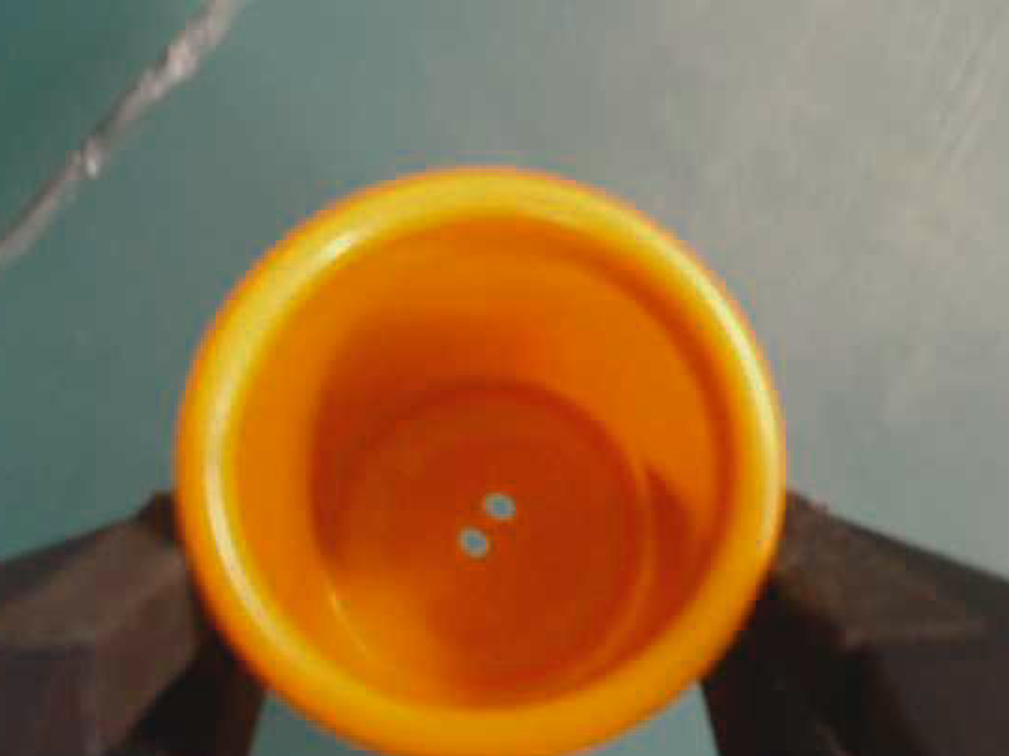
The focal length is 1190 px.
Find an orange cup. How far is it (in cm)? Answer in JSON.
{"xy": [481, 458], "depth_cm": 15.9}
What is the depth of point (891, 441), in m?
0.227
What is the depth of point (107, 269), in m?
0.215
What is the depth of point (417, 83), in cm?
22.7
